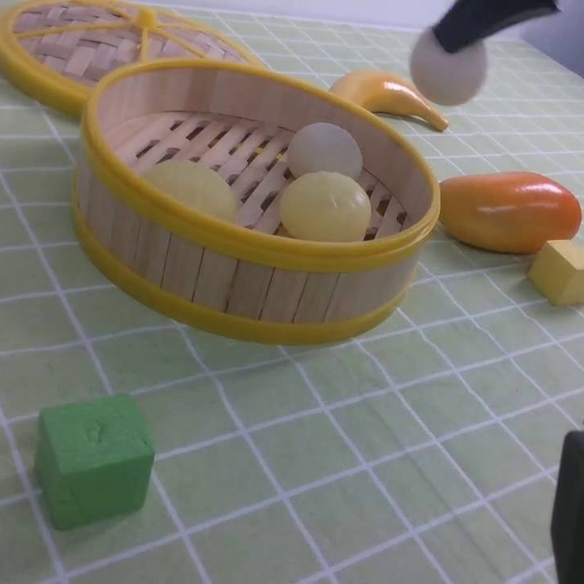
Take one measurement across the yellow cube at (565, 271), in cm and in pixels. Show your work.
Real size ≈ 4.7 cm
Edge pixels: (549, 300), (581, 246)
Size in the image = √((581 − 549)² + (300 − 246)²) = 63 px
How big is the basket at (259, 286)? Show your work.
Real size ≈ 19.4 cm
Edge pixels: (83, 147), (415, 262)
Size in the image = √((415 − 83)² + (262 − 147)²) = 351 px
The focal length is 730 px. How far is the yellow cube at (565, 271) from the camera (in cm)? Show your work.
Depth = focal length × real size ÷ size in the image = 730 × 4.7 ÷ 63 = 54.5 cm
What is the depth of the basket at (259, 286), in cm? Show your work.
Depth = focal length × real size ÷ size in the image = 730 × 19.4 ÷ 351 = 40.3 cm
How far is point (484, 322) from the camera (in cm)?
48.6
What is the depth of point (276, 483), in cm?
33.2
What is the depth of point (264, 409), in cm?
36.4
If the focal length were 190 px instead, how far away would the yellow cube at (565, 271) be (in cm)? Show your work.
Depth = focal length × real size ÷ size in the image = 190 × 4.7 ÷ 63 = 14.2 cm
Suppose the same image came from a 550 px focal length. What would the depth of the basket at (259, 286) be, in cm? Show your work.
Depth = focal length × real size ÷ size in the image = 550 × 19.4 ÷ 351 = 30.4 cm
